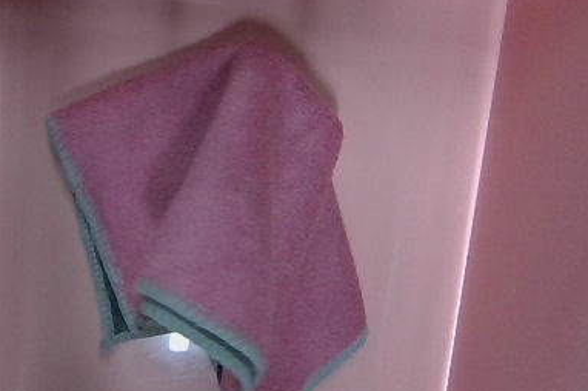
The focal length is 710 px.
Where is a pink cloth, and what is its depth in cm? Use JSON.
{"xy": [197, 162], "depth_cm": 28.1}
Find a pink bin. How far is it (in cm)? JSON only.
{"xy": [491, 34], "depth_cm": 32.1}
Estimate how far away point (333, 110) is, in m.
0.324
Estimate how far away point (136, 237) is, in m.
0.316
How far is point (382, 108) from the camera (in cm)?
32.4
